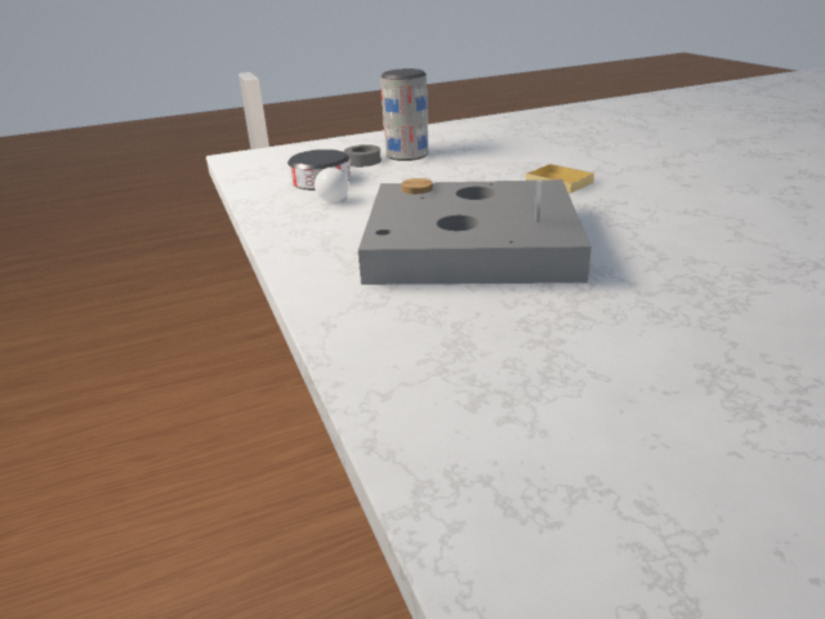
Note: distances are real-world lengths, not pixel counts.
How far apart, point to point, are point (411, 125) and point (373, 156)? About 7.1 centimeters.
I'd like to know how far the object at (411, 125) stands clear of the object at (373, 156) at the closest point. About 1.0 centimeters.
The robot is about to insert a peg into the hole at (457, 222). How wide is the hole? About 4.3 centimeters.
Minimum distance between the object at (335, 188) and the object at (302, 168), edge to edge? About 2.5 centimeters.
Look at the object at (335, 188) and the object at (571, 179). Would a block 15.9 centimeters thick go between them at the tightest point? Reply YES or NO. YES.
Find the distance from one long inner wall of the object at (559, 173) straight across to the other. About 5.2 centimeters.
